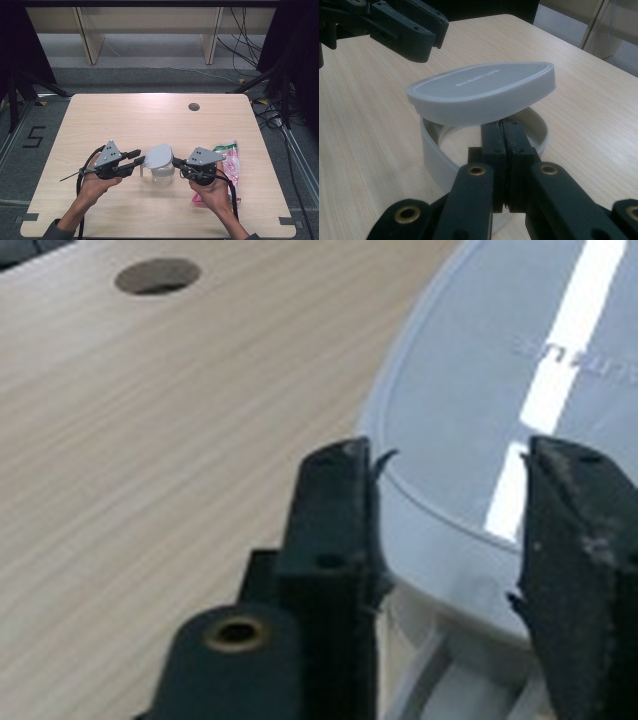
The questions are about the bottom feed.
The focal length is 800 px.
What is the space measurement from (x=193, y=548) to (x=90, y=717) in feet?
0.24

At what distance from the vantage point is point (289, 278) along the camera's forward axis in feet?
1.54

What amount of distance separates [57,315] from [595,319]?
1.212ft

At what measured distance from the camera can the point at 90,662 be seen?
26.3 centimetres

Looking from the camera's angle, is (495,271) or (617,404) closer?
(617,404)

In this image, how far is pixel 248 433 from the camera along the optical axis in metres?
0.35

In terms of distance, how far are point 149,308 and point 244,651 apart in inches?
16.01

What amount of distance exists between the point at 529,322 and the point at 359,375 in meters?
0.24

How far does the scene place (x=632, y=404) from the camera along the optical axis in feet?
0.42

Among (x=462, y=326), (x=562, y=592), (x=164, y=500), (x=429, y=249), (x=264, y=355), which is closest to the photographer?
(x=562, y=592)

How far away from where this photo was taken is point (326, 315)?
0.43 meters

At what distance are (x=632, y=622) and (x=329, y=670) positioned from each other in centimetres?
2.9

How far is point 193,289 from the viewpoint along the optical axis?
0.47 meters

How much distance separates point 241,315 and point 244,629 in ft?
1.24

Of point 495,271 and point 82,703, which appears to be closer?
point 495,271

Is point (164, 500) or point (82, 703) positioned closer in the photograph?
point (82, 703)

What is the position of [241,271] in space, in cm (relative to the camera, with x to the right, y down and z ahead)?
(-4.5, -12.5, 48.1)

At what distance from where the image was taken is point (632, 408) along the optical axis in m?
0.13

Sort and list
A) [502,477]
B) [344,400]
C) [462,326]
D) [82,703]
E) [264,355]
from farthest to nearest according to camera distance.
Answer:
[264,355]
[344,400]
[82,703]
[462,326]
[502,477]

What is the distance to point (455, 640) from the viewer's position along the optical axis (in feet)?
0.43

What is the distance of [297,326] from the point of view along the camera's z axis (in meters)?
0.42

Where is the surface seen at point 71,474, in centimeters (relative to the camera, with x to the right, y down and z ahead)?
(-10.1, -0.3, 34.0)

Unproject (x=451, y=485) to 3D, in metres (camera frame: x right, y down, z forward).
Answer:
(0.022, 0.001, 0.130)
